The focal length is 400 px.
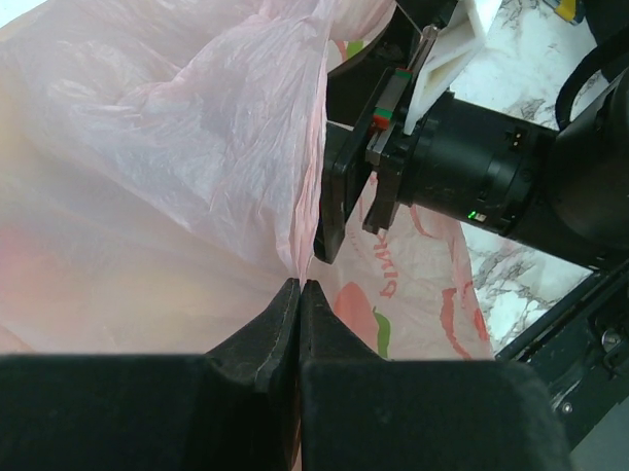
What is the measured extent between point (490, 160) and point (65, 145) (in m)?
0.28

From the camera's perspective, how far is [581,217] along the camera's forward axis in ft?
0.48

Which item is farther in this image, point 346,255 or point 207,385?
point 346,255

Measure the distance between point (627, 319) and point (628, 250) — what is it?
15.99 inches

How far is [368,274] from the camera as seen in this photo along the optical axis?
1.223 ft

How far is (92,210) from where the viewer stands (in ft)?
0.98

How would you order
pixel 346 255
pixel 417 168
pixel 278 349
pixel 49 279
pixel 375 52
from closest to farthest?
1. pixel 278 349
2. pixel 417 168
3. pixel 375 52
4. pixel 49 279
5. pixel 346 255

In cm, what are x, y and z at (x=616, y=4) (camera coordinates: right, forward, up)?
(33.5, 44.2, 25.6)

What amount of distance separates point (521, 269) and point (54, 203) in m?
0.44

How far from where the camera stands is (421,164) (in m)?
0.18

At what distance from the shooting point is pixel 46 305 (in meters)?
0.29

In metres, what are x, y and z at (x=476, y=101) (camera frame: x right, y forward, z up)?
(0.171, 0.423, 0.142)

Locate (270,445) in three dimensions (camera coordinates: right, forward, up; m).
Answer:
(-0.007, 0.063, -0.033)

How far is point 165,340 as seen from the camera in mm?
307

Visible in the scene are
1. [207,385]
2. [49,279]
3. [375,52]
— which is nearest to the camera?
[207,385]

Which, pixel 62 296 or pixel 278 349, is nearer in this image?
pixel 278 349

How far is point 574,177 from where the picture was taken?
138 millimetres

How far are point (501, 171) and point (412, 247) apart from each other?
21.6 centimetres

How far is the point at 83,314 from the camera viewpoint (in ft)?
0.97

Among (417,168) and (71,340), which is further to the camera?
(71,340)

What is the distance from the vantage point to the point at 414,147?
0.18 metres

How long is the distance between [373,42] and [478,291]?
0.29 metres
